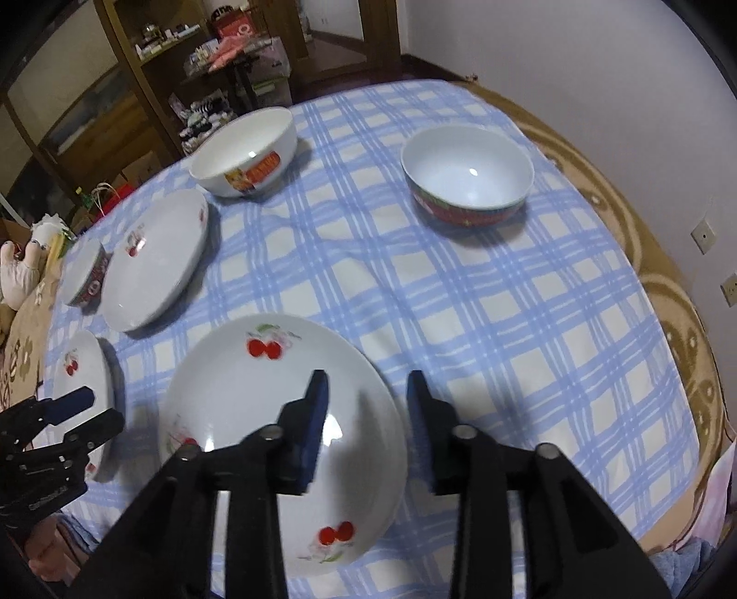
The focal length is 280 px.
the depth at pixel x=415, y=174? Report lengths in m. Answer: 0.221
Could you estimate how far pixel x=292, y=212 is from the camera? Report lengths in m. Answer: 0.264
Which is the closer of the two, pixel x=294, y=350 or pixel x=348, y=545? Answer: pixel x=348, y=545
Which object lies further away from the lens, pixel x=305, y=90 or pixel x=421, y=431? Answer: pixel x=305, y=90
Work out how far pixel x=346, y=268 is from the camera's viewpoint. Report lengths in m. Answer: 0.213
